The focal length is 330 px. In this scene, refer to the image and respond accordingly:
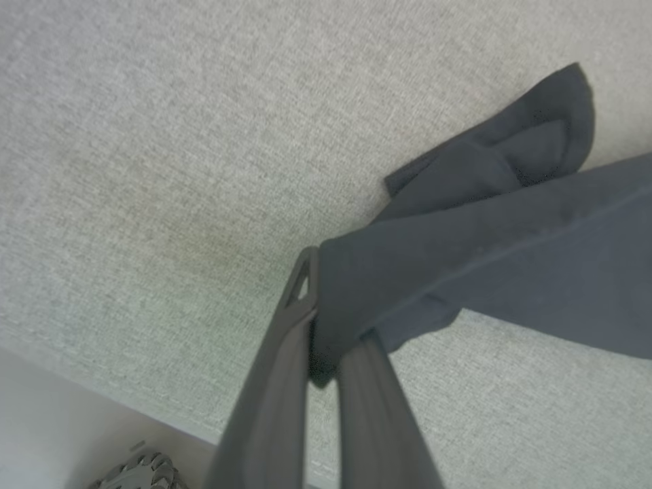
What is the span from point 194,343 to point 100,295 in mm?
40

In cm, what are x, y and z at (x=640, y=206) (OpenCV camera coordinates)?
(15.2, -1.8, 16.0)

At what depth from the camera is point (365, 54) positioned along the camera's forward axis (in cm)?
13.2

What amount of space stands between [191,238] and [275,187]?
0.123 ft

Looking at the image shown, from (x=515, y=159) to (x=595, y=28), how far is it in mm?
94

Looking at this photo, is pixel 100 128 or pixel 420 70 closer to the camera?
pixel 100 128

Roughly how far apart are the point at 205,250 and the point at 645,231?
210mm

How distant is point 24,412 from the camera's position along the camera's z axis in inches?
4.91

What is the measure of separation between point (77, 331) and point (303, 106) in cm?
12.4

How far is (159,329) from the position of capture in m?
0.127

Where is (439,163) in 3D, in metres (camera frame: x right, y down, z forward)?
(0.047, -0.033, 0.136)

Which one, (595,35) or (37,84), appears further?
(595,35)

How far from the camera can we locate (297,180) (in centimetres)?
12.8

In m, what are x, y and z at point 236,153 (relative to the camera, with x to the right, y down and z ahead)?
(-0.034, -0.035, 0.123)

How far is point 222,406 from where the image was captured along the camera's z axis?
0.451 ft

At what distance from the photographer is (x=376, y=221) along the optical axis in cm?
13.4

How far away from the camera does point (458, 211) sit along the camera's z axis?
0.125m

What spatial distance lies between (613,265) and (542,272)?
4.4 cm

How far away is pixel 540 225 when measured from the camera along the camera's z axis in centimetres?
13.1

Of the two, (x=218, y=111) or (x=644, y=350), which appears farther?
(x=644, y=350)

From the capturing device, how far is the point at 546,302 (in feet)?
0.524
